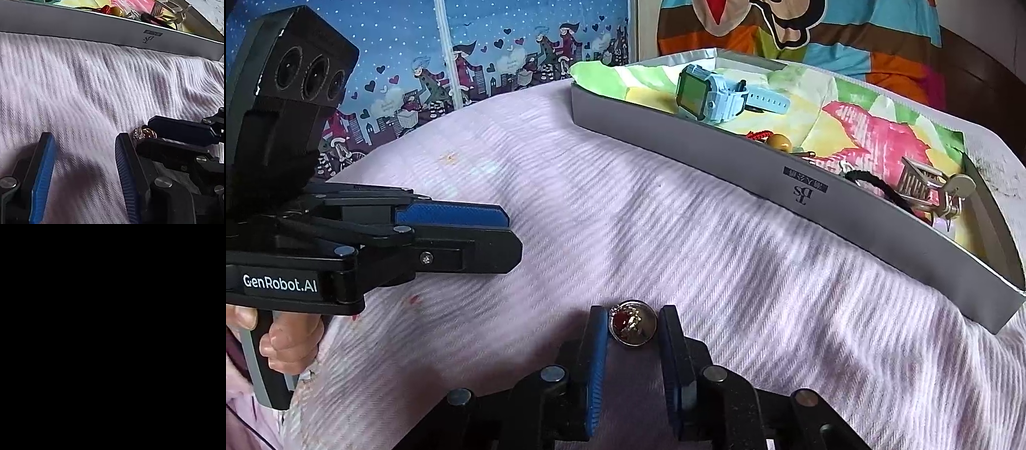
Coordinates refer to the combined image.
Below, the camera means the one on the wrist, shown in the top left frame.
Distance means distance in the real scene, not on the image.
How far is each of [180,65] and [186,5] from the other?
0.20 m

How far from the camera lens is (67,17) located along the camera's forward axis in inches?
6.73

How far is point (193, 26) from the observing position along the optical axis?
35.9 centimetres

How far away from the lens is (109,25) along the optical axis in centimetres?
19.3

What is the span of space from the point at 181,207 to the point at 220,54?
0.951 feet

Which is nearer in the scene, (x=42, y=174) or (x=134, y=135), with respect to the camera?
(x=42, y=174)

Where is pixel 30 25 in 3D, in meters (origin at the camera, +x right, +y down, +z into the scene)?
(-0.065, -0.069, 0.166)

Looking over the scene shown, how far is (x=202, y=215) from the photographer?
0.07 m

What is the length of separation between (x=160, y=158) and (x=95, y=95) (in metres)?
0.07

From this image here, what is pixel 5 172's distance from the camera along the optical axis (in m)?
0.10

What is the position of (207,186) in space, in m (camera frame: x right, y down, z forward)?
(0.060, 0.048, 0.130)

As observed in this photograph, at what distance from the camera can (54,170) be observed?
0.11 metres

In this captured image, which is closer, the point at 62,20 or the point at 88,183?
the point at 88,183

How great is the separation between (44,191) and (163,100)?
0.15m

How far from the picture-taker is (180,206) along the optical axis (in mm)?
69

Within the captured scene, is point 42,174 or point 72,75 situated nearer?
point 42,174

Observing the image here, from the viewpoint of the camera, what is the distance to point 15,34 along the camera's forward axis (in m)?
0.17
